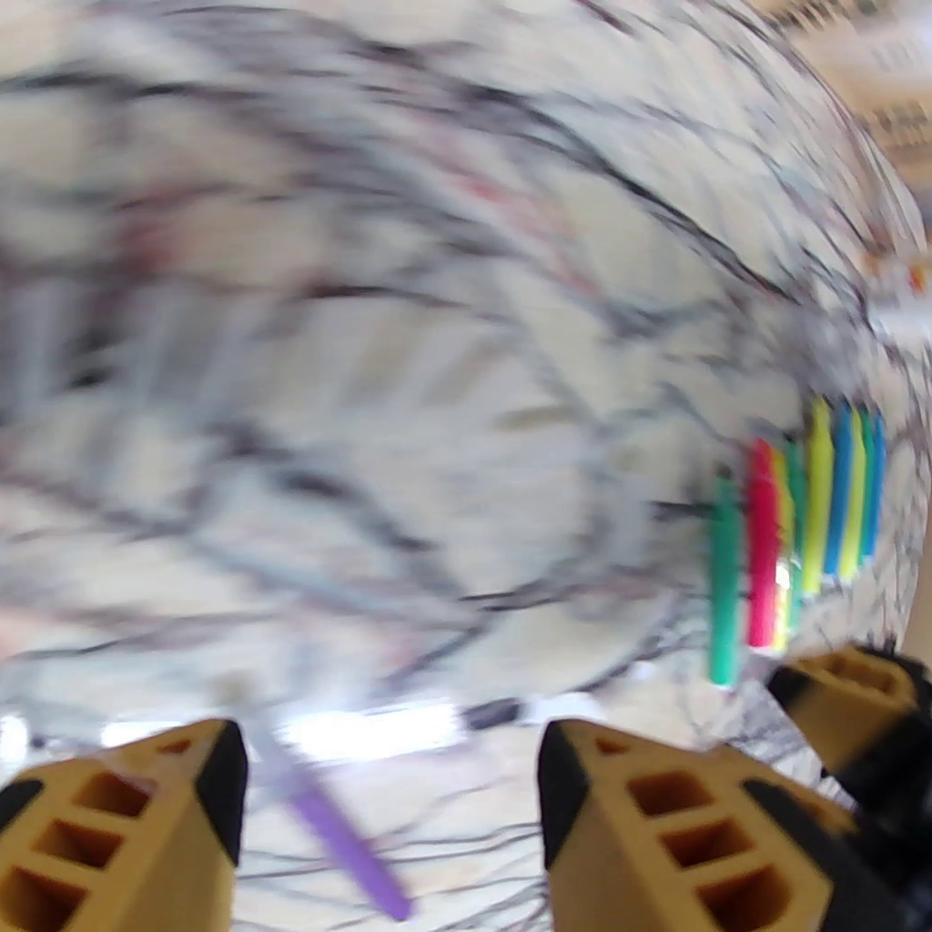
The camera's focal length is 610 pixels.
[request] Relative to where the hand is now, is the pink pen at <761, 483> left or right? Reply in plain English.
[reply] From the hand's current position, the pink pen at <761, 483> is to the right.
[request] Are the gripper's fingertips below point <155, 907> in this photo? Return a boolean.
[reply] False.
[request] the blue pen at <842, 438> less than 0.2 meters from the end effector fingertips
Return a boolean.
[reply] false
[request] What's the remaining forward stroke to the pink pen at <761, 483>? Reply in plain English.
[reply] Measured along the approach axis, the fingertips are short of the pink pen at <761, 483> by 0.157 meters.
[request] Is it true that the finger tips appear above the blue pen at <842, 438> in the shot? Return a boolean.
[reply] False.
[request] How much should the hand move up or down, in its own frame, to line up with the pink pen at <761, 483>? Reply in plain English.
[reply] The TCP, moving up or down in the end effector's frame to center on the pink pen at <761, 483>, needs to go 0.054 meters down.
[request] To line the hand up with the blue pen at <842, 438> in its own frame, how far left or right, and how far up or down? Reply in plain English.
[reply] To line the gripper up with the blue pen at <842, 438> in its own frame, it should move 0.307 meters to the right and 0.054 meters down.
